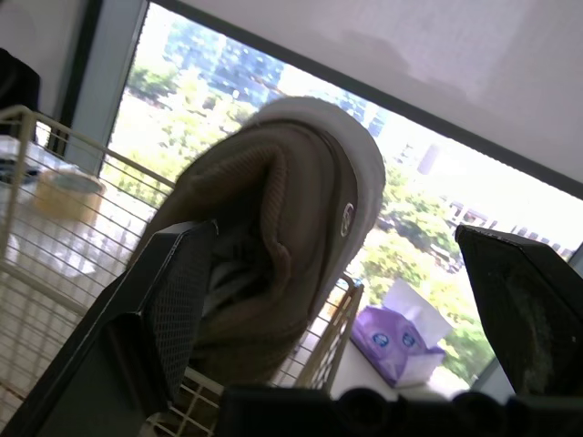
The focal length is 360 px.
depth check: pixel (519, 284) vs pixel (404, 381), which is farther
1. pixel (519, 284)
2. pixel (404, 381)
2
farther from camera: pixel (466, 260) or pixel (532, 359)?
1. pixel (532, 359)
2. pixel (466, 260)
2
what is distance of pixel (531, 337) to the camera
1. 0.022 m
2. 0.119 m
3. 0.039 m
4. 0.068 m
4
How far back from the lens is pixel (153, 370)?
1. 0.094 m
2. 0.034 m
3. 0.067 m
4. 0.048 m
3
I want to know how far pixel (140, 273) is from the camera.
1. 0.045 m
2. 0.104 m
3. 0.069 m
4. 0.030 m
3
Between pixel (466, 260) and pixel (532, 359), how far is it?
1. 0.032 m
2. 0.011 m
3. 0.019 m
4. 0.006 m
1
